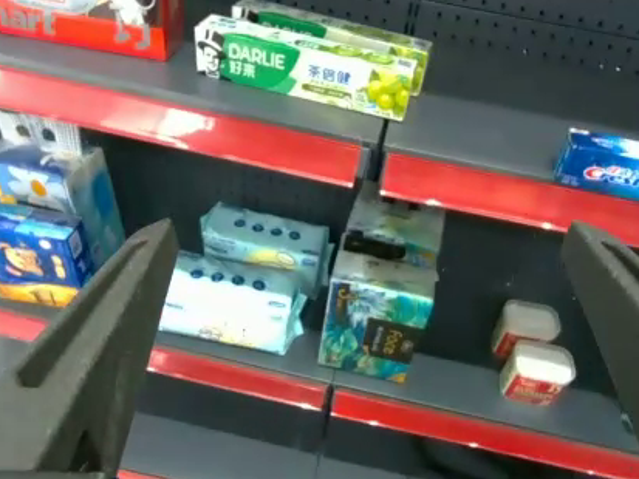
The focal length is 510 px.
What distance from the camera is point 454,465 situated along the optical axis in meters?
1.046

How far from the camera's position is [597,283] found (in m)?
0.108

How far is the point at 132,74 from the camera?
1.691 feet

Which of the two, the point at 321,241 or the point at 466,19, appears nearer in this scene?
the point at 466,19

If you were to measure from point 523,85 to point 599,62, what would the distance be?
146mm

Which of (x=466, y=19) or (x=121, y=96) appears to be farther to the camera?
(x=466, y=19)

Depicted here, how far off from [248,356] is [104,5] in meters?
0.492

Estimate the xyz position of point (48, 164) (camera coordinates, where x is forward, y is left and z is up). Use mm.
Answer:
(776, 406, 111)

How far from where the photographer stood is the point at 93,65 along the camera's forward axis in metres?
0.527

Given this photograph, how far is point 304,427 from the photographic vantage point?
107.8cm

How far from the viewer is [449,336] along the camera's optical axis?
831 mm

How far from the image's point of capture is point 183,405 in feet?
3.624

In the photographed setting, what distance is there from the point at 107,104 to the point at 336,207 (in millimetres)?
442

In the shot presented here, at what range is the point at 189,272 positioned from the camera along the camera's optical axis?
30.72 inches

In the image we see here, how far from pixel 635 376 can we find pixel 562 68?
68.1 cm

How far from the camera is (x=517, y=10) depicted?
0.660 m

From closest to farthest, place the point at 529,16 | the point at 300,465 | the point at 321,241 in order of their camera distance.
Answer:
1. the point at 529,16
2. the point at 321,241
3. the point at 300,465

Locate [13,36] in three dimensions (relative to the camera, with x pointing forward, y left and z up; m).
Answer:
(0.571, 0.335, 0.222)

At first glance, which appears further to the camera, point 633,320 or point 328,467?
point 328,467

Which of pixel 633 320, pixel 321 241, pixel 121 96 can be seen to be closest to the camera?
pixel 633 320

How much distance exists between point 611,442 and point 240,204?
0.697 metres

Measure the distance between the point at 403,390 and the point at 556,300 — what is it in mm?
339

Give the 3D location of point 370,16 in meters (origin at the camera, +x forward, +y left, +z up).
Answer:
(0.700, -0.069, 0.303)
